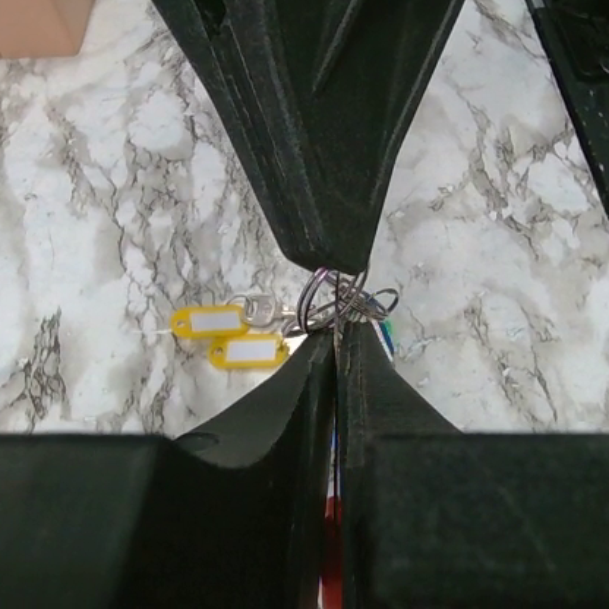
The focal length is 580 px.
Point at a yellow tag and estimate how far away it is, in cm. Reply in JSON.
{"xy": [193, 322], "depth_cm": 34.7}
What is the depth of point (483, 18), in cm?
54.0
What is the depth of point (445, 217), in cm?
41.0
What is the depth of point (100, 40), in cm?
50.6
